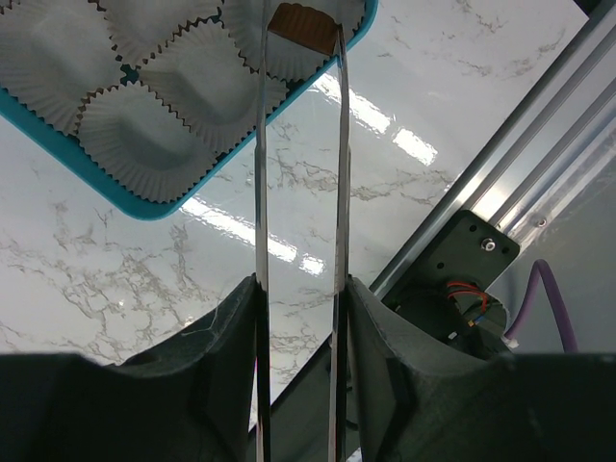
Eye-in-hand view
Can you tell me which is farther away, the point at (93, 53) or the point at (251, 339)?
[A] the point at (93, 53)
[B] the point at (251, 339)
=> [A]
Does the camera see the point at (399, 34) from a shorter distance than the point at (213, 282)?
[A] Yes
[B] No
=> [A]
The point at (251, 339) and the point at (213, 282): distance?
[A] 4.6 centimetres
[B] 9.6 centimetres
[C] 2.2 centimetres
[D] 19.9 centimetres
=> [D]
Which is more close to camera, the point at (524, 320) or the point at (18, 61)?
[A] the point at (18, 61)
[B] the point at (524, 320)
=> [A]
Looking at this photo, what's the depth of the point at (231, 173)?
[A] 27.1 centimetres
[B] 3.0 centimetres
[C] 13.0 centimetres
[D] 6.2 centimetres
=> [A]
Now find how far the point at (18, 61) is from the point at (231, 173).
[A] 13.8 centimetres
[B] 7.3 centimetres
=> [A]
